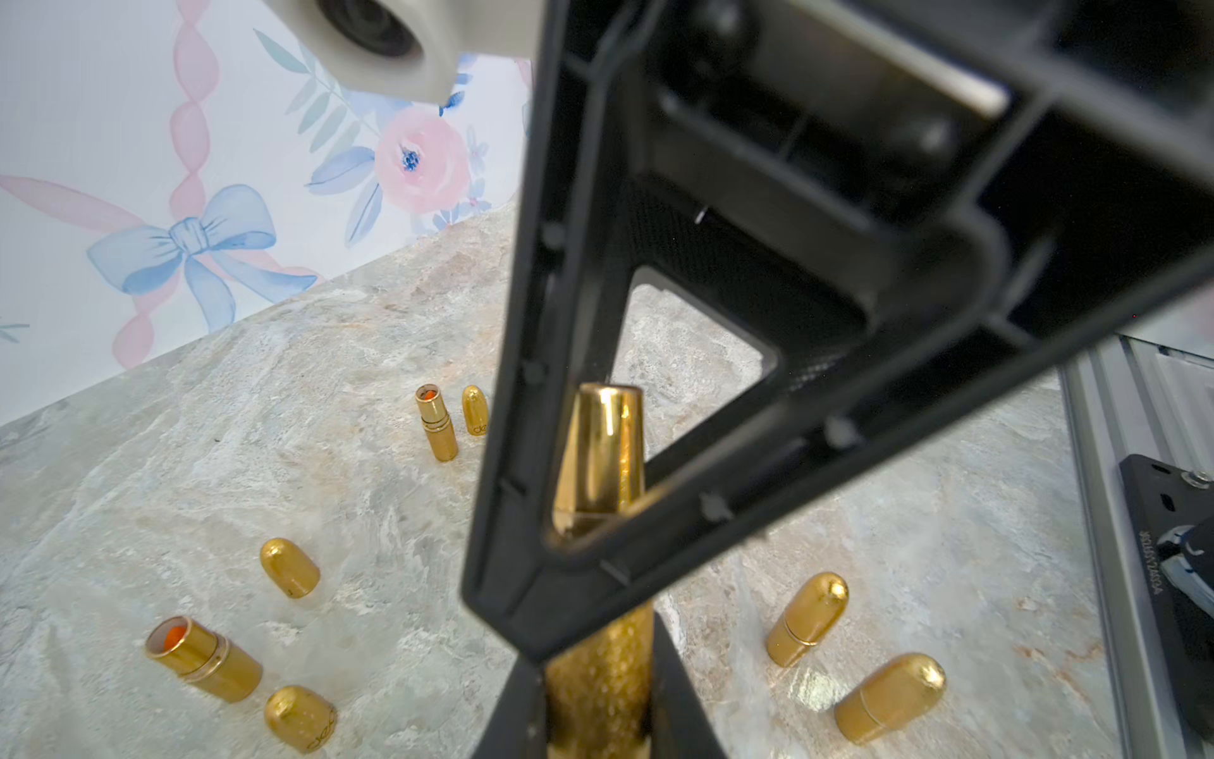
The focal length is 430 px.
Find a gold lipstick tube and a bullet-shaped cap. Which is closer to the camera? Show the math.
Gold lipstick tube: at (212, 665), depth ≈ 19.6 cm
Bullet-shaped cap: at (293, 570), depth ≈ 24.2 cm
Compare the depths: 19.6 < 24.2
Closer to the camera: gold lipstick tube
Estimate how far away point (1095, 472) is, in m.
0.32
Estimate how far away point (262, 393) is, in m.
0.37
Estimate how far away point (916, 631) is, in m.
0.25
